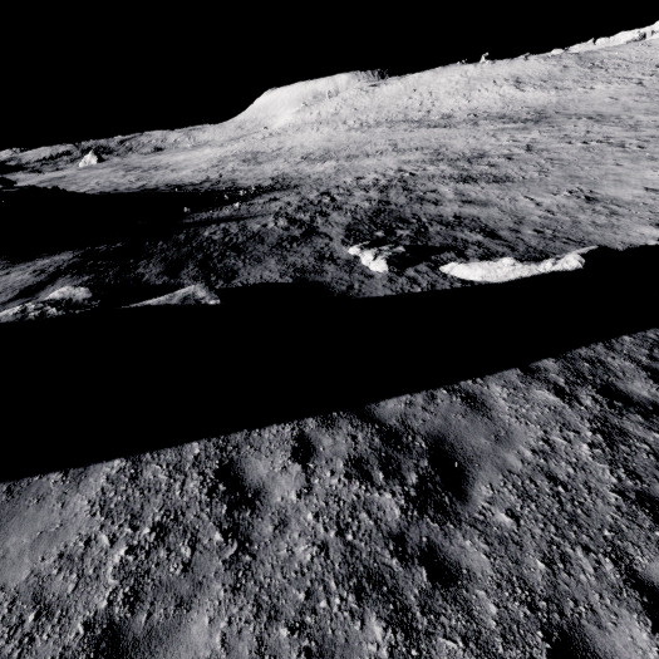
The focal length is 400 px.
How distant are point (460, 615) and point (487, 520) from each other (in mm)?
1128

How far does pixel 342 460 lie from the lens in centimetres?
532

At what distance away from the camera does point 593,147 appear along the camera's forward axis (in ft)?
83.2

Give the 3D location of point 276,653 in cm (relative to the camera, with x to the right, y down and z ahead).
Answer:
(-47, 288, 338)

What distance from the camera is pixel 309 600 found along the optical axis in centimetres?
376

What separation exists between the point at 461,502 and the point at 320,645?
216 centimetres

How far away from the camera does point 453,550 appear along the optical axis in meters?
4.07

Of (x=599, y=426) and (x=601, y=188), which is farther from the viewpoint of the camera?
(x=601, y=188)

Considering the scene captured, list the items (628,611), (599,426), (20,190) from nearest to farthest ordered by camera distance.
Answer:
(628,611)
(599,426)
(20,190)

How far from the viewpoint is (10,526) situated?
480 cm

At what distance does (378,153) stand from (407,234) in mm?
26402

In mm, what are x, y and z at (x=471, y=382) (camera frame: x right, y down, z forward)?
(2389, 899, 6619)

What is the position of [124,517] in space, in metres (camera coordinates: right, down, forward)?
(-2.46, 2.29, 4.78)

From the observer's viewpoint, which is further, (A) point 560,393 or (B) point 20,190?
(B) point 20,190

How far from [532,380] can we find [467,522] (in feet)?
10.2

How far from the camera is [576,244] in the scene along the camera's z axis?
1238 cm

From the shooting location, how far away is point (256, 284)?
11510 mm

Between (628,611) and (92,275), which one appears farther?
(92,275)

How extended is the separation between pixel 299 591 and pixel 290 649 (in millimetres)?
501

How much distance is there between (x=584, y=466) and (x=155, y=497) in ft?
17.9

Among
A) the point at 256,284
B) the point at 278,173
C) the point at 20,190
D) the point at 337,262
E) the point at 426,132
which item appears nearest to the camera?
the point at 256,284

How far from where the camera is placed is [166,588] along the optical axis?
3984 mm

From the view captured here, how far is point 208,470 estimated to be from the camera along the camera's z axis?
17.6 ft
